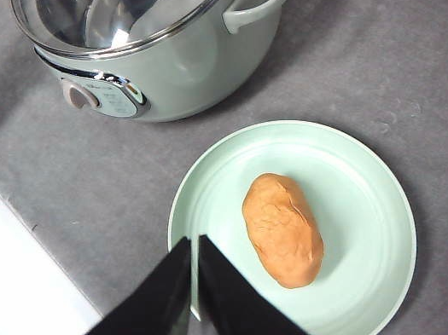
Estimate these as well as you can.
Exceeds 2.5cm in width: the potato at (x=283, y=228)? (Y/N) Y
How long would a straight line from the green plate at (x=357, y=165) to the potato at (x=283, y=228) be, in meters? Around 0.092m.
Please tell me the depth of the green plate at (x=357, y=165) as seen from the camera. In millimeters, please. It's about 331mm away.
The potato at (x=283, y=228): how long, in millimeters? 92mm.
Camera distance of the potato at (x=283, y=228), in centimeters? That's 29.8cm.
